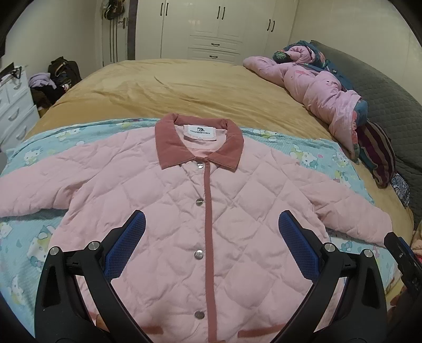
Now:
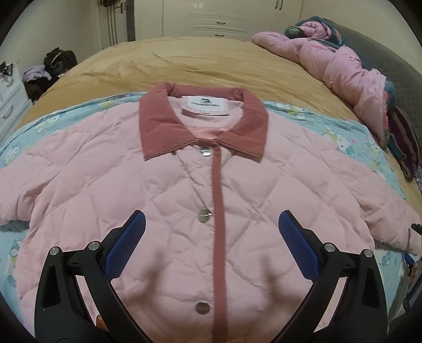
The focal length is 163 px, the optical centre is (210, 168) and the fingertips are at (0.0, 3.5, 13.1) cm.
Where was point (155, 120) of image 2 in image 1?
[167, 143]
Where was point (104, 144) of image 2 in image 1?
[131, 157]
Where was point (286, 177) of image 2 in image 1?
[252, 181]
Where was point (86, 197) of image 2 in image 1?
[121, 191]
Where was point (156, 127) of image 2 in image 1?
[167, 148]
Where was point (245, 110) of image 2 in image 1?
[228, 137]
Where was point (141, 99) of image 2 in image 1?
[155, 127]
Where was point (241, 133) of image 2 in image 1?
[223, 154]
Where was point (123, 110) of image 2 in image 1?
[143, 133]
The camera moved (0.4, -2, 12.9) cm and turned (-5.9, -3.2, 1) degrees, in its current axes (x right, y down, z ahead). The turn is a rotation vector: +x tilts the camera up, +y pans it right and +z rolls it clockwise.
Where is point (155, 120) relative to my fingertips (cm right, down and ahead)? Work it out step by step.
In image 1: (167, 143)
Lens distortion: too large to triangulate
Depth ~ 23.0 cm
Right of the camera ~ -8.4 cm
Down from the camera ~ -7.3 cm
From the fingertips = (right, down, depth) - fingertips = (-8.4, -7.3, 23.0) - (0.0, 3.5, 13.1) = (-8.4, -10.8, 9.9) cm
Between the fingers? no
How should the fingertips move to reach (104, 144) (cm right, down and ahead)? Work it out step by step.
In image 1: (131, 157)
Lens distortion: too large to triangulate
Depth ~ 20.7 cm
Right of the camera ~ -16.1 cm
Down from the camera ~ -3.6 cm
From the fingertips = (right, down, depth) - fingertips = (-16.1, -3.6, 20.7) - (0.0, 3.5, 13.1) = (-16.1, -7.1, 7.6) cm
Between the fingers? no
